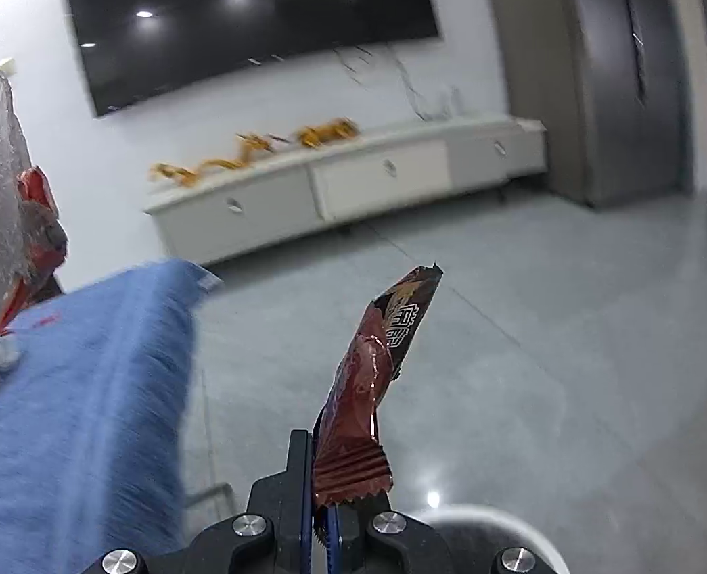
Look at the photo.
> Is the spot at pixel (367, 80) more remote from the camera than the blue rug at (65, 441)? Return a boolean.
True
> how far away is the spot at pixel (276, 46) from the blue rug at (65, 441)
Approx. 169.0 centimeters
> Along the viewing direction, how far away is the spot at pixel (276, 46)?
Approx. 151.8 centimeters
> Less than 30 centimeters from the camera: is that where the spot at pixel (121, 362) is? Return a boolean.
False
